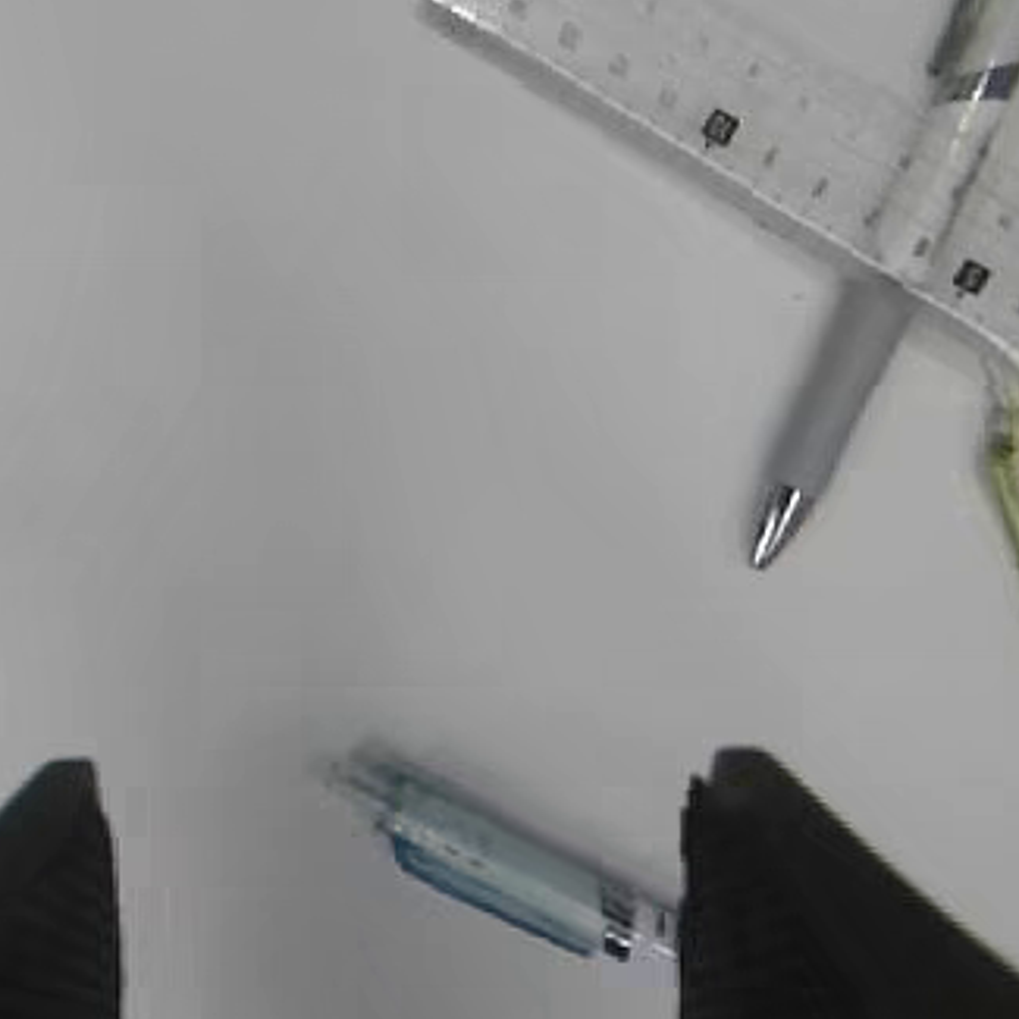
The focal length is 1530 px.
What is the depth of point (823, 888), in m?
0.094
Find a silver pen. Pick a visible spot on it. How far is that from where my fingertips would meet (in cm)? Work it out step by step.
Where the fingertips would meet: at (393, 801), depth ≈ 12.1 cm
Silver pen: at (446, 835), depth ≈ 27.4 cm
Ahead = object depth - fingertip depth = 27.4 - 12.1 = 15.3 cm
Right of the fingertips ≈ 0.8 cm
Down from the fingertips ≈ 3.8 cm
Straight-line distance = √(ahead² + right² + down²) = √(15.3² + 0.8² + 3.8²) = 15.8 cm
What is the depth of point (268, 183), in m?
0.266
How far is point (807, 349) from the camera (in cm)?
27.3
